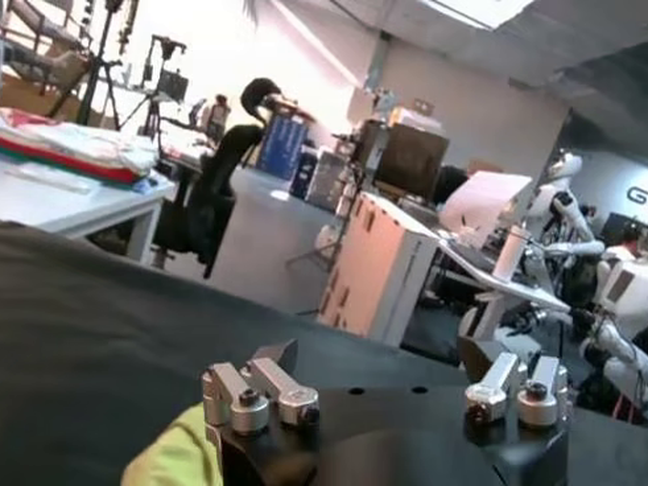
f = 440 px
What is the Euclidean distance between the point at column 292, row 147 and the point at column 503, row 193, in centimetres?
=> ~494 cm
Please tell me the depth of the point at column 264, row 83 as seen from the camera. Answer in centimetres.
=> ~188 cm
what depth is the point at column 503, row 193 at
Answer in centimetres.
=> ~250 cm
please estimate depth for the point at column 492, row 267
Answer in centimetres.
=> ~159 cm
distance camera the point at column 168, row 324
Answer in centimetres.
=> ~50 cm
